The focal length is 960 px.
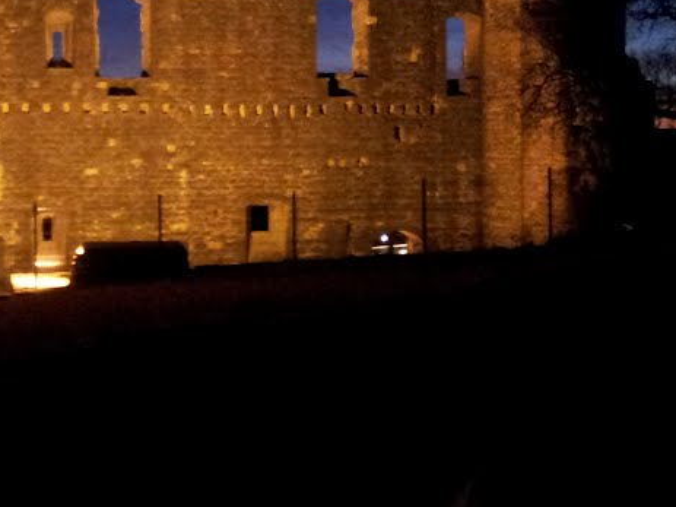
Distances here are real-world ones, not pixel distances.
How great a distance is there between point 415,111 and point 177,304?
8.88 m

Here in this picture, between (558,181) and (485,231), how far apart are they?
199 cm

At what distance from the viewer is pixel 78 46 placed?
58.8 feet

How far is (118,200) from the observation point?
18468 mm

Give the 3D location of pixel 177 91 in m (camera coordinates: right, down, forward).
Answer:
(-3.14, -3.16, 18.54)

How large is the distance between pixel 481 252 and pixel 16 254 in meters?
8.67

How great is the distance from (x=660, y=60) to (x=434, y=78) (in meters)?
6.08

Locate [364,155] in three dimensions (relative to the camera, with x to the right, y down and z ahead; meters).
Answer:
(0.54, -2.02, 19.88)

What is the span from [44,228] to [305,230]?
5.19 m

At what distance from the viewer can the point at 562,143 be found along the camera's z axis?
1927cm

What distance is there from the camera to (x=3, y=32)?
1737 cm

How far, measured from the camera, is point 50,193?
18.0 metres

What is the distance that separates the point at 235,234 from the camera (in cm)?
1937

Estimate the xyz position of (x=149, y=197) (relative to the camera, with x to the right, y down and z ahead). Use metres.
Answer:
(-3.68, -1.07, 18.64)

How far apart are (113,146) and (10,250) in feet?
8.97

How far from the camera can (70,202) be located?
18165 millimetres

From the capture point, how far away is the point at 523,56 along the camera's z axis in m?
19.3

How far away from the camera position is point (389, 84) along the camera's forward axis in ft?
65.1
